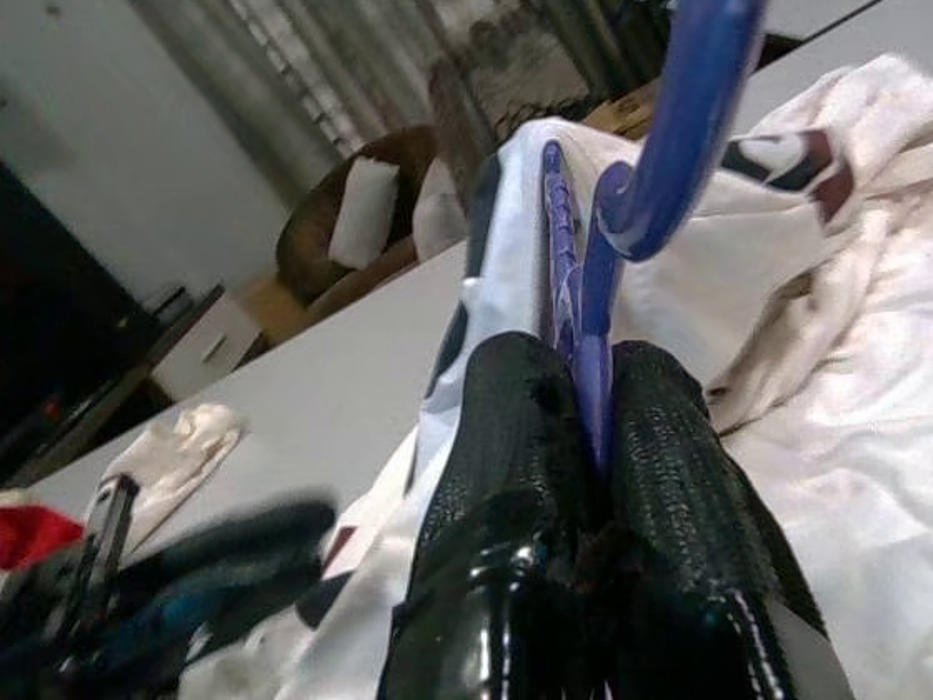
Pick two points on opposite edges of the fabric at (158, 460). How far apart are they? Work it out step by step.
Real size ≈ 8.2 cm
Opposite edges: (137, 439), (191, 494)
Size in the image = √((191 − 137)² + (494 − 439)²) = 77 px
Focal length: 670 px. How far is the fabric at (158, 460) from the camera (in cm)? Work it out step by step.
Depth = focal length × real size ÷ size in the image = 670 × 8.2 ÷ 77 = 71.4 cm
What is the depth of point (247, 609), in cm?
21.2
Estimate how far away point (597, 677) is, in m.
0.06
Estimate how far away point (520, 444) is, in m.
0.07
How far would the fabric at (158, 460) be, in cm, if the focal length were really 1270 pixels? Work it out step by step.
Depth = focal length × real size ÷ size in the image = 1270 × 8.2 ÷ 77 = 135.2 cm
